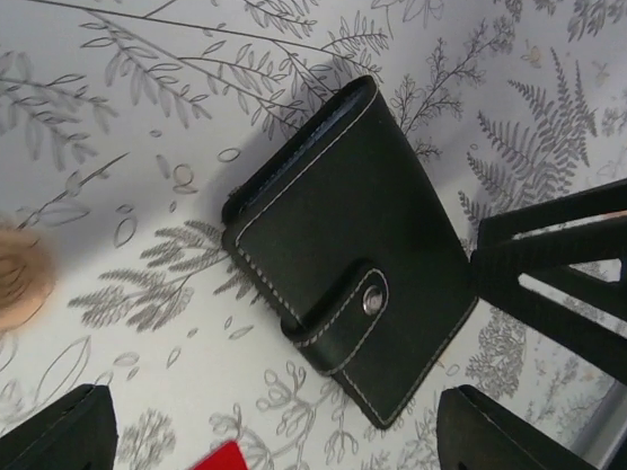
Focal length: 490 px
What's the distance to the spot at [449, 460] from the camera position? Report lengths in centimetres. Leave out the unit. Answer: 9.7
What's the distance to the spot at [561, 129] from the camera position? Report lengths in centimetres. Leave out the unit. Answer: 27.6
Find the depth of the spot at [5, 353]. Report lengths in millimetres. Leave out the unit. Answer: 114
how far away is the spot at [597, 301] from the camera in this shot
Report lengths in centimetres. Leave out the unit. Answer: 21.5
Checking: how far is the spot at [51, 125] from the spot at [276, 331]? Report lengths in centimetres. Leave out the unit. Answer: 9.5
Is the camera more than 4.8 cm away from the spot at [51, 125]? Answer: Yes
